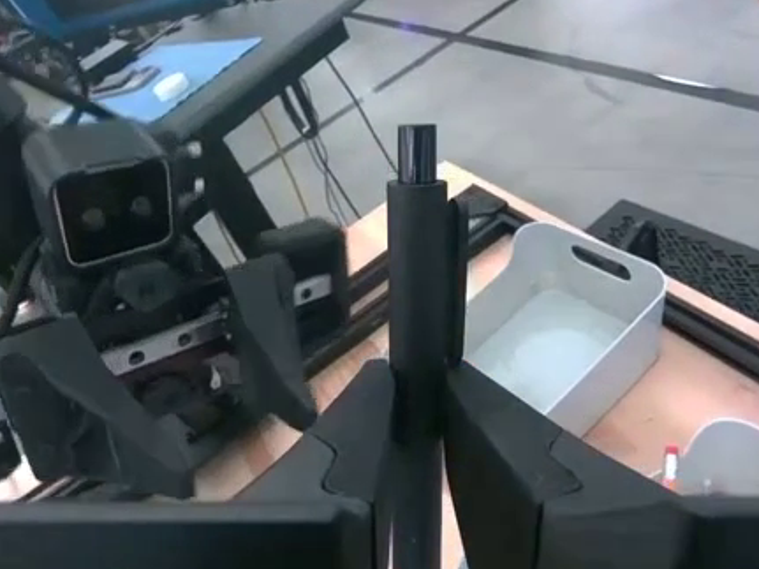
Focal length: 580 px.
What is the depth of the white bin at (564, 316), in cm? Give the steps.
Real size: about 14.3 cm
Edge pixels: (501, 273), (644, 371)
Size in the image = sqrt((644 - 501)^2 + (371 - 273)^2) = 173 px
Depth = focal length * real size / size in the image = 580 * 14.3 / 173 = 47.9 cm
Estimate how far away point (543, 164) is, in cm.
215.4
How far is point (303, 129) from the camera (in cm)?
141.7
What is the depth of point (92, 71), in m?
1.166
